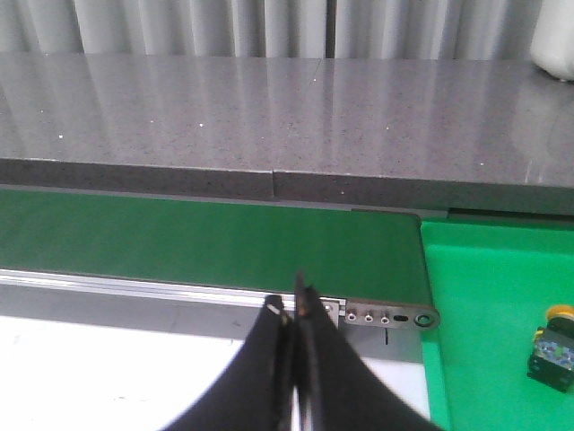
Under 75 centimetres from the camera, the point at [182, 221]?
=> Yes
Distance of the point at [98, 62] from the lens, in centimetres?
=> 112.0 centimetres
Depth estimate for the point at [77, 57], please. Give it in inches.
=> 46.2 inches
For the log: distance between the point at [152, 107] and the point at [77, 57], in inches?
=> 20.5 inches
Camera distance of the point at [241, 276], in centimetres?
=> 43.0 centimetres
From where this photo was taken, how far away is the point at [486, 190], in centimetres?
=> 53.3 centimetres
